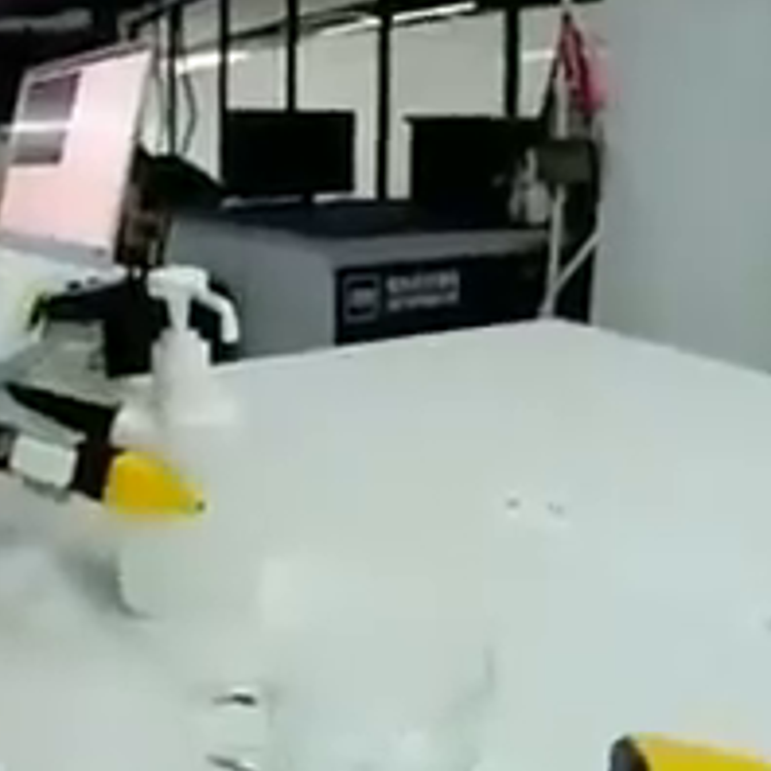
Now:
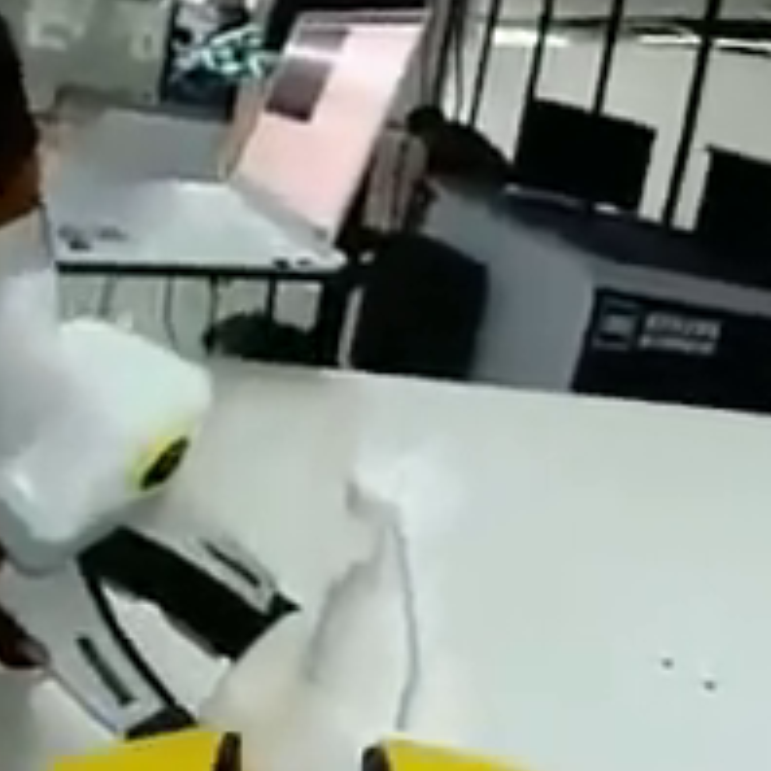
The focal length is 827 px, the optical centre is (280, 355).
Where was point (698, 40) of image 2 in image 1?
[377, 21]
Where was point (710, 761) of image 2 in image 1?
[577, 556]
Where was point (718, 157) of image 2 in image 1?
[418, 124]
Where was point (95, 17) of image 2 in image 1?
out of view
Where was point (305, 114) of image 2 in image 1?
[55, 156]
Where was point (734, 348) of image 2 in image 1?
[476, 290]
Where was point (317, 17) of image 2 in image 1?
[44, 68]
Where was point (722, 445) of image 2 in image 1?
[493, 352]
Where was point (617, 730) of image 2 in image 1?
[491, 555]
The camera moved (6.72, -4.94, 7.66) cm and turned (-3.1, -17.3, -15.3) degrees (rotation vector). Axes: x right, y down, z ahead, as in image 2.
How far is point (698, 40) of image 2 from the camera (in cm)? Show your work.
In image 1: (377, 21)
Lens distortion: too large to triangulate
Estimated depth ~ 375.7 cm
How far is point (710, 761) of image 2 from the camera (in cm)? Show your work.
In image 1: (577, 556)
Lens distortion: too large to triangulate
Estimated depth ~ 37.8 cm
